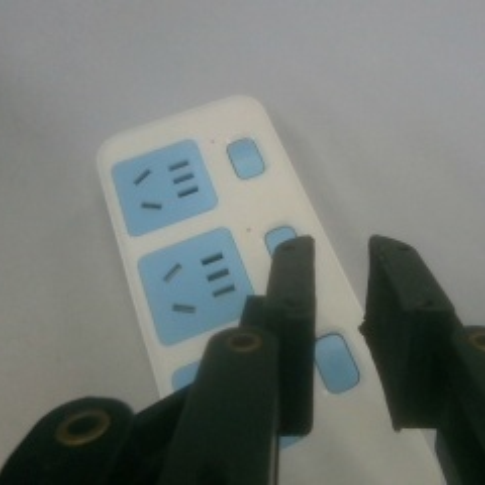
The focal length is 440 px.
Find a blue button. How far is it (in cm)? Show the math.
Pixel: (334, 360)
Endpoints: (324, 338), (347, 390)
Size in the image = √((347 - 324)² + (390 - 338)²) = 57 px
Real size ≈ 1.8 cm
Depth = focal length × real size / size in the image = 440 × 1.8 / 57 = 13.9 cm
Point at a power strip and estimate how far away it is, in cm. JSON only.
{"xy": [203, 188], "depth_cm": 16.6}
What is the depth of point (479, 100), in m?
0.22
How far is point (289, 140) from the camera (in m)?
0.21
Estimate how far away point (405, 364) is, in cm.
7.5
